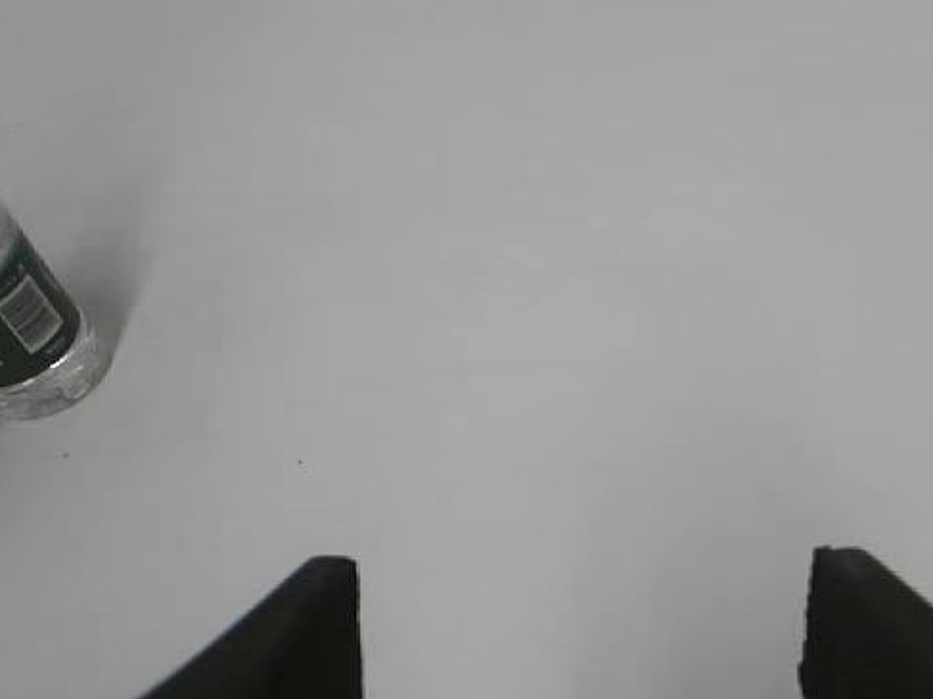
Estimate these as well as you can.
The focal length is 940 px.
Compared with the fingertips, the bottle sits off to the side by 226mm to the left.
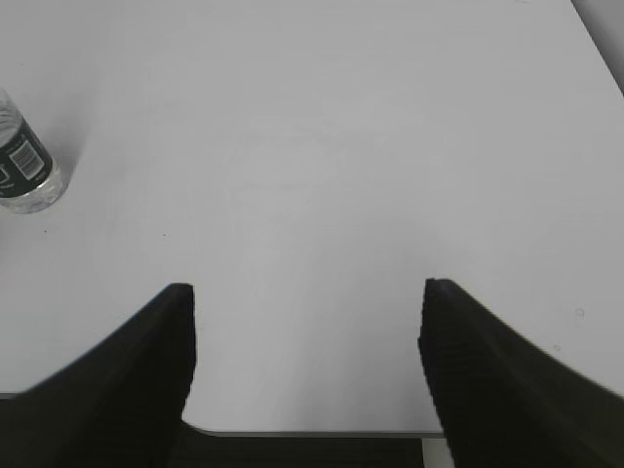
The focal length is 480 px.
Compared with the fingertips, the bottle sits off to the side by 226mm to the left.
